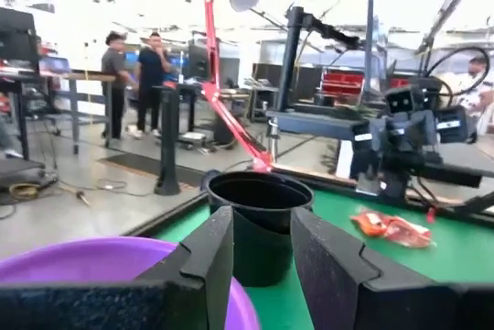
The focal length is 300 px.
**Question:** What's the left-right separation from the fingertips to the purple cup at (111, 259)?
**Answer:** Left by 0.098 m.

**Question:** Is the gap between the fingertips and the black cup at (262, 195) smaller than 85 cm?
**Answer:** Yes.

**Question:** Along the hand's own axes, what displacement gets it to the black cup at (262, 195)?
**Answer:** Right by 0.028 m, down by 0.144 m, forward by 0.327 m.

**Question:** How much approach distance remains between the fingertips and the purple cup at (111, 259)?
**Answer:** About 0.074 m.

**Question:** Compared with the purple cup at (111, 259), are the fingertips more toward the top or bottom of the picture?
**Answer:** Top.

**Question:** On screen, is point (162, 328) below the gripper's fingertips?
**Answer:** Yes.

